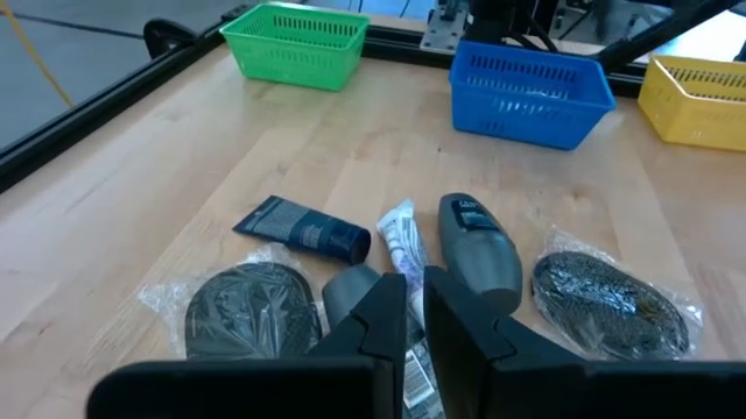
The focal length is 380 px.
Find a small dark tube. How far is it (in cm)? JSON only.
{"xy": [283, 221], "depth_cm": 27.4}
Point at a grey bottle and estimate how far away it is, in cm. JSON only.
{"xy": [478, 248], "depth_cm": 23.2}
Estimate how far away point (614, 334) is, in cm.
22.7
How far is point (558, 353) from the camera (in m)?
0.060
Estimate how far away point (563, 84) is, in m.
0.423
